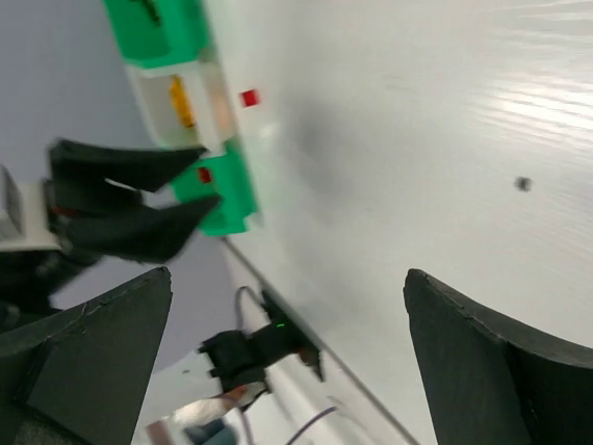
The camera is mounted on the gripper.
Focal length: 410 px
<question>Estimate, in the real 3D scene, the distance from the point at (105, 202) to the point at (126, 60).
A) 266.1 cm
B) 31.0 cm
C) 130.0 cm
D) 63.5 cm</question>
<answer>B) 31.0 cm</answer>
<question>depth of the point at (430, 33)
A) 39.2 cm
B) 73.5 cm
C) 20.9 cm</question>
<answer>C) 20.9 cm</answer>
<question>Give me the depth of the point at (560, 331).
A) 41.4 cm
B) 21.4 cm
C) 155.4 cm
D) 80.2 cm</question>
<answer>B) 21.4 cm</answer>
